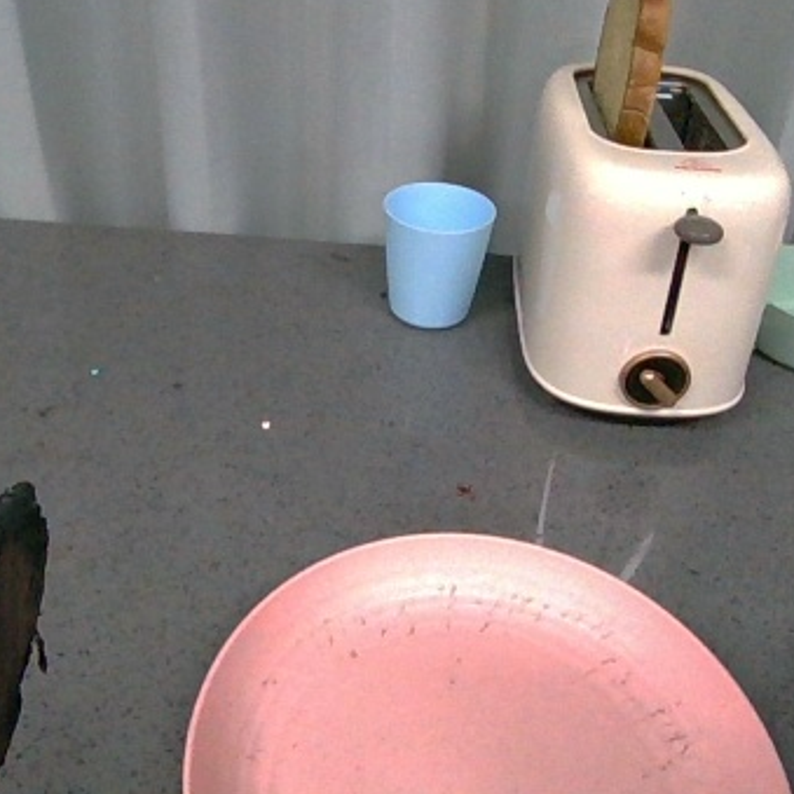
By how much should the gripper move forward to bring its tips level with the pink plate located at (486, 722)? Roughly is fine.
About 7 in, forward only.
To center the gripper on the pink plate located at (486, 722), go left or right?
Right, no doubt.
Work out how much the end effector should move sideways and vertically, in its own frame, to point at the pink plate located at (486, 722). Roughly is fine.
It's 2 in to the right and 11 in down.
